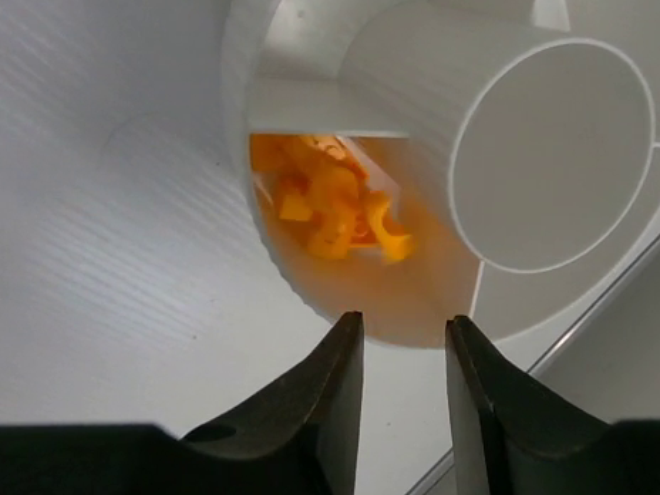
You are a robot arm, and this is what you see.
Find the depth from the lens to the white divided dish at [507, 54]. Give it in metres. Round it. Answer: 0.13 m
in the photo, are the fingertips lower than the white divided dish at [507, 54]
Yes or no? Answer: yes
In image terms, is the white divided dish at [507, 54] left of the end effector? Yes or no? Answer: no
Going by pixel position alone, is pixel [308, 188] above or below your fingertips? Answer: above
